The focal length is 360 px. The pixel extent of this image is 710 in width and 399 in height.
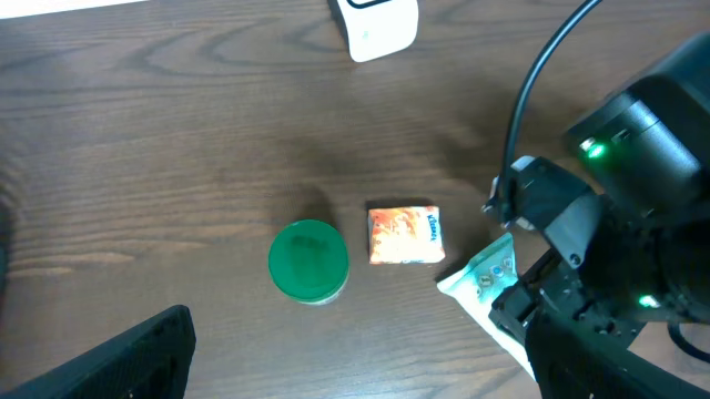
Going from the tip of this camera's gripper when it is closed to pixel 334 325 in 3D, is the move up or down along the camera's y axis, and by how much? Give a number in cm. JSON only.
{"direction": "down", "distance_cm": 8.9}

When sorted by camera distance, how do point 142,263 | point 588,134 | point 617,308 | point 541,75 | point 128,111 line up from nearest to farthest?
point 588,134, point 617,308, point 142,263, point 128,111, point 541,75

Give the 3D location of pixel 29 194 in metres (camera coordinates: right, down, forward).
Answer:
(-0.354, -0.006, 0.384)

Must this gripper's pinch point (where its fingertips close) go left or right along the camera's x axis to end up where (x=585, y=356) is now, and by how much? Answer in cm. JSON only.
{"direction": "right", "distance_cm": 4.6}

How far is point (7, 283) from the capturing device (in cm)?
35.5

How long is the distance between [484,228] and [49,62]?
1.813 feet

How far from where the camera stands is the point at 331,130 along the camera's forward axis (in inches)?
16.48

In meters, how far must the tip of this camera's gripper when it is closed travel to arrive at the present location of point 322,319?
0.274

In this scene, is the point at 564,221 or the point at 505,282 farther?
the point at 505,282

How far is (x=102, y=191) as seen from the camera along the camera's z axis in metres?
0.388

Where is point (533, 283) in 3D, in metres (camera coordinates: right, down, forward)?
(0.115, 0.055, 0.236)

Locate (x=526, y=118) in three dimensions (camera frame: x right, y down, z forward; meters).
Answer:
(0.203, -0.098, 0.432)

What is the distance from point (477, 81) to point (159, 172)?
0.390 m

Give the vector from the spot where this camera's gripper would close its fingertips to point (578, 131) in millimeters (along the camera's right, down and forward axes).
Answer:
(102, -65, 68)

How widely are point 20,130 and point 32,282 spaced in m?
0.180

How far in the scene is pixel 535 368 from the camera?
0.090 meters

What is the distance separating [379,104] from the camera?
432 millimetres

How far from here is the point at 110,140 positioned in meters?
0.407

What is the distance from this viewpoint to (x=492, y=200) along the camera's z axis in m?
0.260

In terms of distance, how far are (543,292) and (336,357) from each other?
0.203m

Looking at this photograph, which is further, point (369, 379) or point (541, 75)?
point (541, 75)

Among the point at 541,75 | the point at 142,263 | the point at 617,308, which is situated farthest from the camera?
the point at 541,75

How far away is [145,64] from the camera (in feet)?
1.441

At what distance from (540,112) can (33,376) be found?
596 mm

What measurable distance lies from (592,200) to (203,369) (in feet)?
1.158

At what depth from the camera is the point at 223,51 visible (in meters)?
0.448
